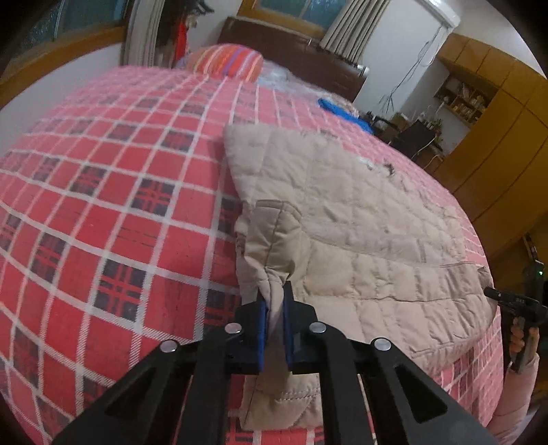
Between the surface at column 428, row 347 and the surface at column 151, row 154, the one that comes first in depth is the surface at column 428, row 347.
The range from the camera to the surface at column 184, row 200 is 18.8 centimetres.
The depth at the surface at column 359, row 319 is 15.7 centimetres.
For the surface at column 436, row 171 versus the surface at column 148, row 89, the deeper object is the surface at column 436, row 171.
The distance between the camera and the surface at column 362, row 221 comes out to 21.2 centimetres.
